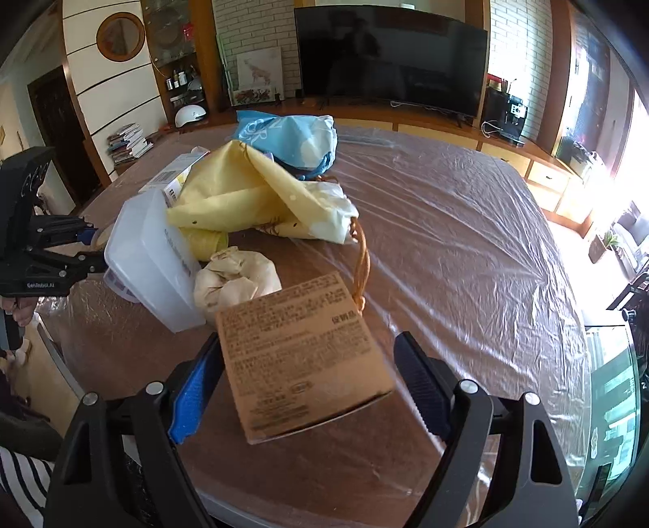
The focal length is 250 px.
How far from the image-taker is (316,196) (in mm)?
147

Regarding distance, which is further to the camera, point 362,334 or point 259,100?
point 259,100

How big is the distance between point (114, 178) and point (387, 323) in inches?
86.67

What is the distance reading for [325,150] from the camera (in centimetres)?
23.1

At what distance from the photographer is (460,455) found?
4.3 centimetres

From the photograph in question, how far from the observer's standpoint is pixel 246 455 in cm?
10.3

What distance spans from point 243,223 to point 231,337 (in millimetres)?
90

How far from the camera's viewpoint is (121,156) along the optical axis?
4.233 ft

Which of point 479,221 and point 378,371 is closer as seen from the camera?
point 378,371

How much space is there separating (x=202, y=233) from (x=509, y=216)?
0.301 metres

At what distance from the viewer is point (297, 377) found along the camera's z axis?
0.274ft

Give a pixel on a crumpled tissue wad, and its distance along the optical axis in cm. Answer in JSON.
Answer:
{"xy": [235, 280], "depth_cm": 14.1}

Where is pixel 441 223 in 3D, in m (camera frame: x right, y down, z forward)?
(0.115, -0.046, 0.201)

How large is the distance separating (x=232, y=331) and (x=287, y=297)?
0.087 ft

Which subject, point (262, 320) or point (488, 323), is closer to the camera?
point (262, 320)

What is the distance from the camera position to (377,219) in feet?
0.677

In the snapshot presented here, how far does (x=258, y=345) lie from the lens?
0.092m

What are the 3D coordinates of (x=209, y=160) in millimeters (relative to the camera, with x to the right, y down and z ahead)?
(-68, -75, 142)
